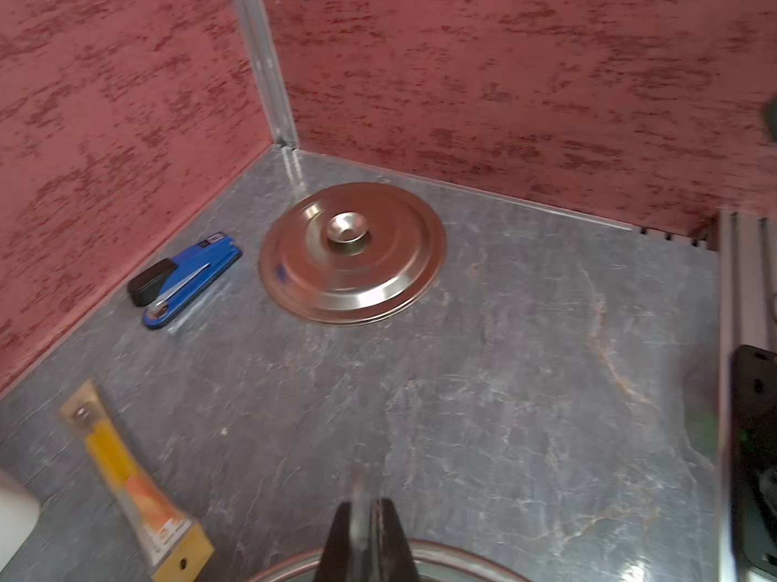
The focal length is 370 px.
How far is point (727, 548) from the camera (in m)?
0.287
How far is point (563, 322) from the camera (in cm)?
42.1
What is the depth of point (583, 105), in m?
0.486
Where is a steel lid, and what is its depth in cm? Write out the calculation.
Pixel: (354, 253)
Endpoints: (260, 253), (445, 253)
Apparent span = 445 - 260 = 185 px
Real span ≈ 26.1 cm
Depth = focal length * real span / apparent span = 370 * 26.1 / 185 = 52.2 cm
